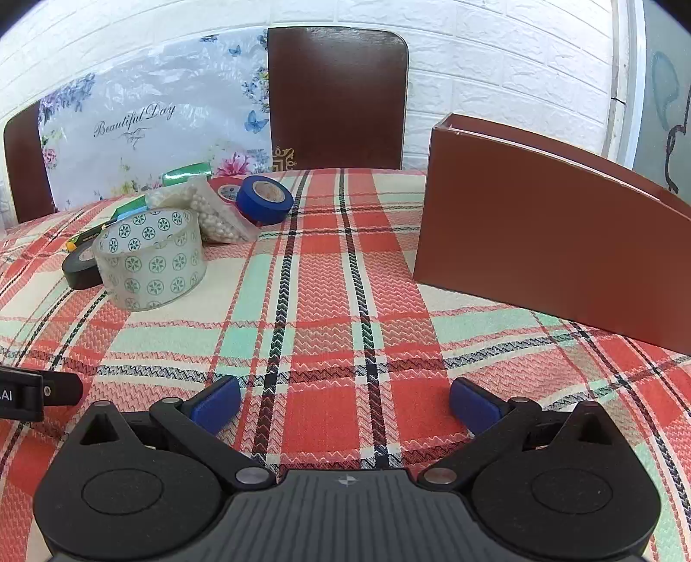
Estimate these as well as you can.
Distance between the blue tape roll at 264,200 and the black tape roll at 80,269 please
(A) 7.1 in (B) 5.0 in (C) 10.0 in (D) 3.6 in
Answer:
(A) 7.1 in
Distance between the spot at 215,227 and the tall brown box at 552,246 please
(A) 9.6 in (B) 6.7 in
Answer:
(A) 9.6 in
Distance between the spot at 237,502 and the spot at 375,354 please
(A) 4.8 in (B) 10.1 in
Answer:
(A) 4.8 in
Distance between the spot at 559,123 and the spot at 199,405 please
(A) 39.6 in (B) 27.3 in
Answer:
(B) 27.3 in
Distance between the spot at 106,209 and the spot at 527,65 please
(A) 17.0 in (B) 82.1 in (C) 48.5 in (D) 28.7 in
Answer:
(D) 28.7 in
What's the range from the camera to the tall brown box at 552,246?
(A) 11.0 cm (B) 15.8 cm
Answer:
(B) 15.8 cm
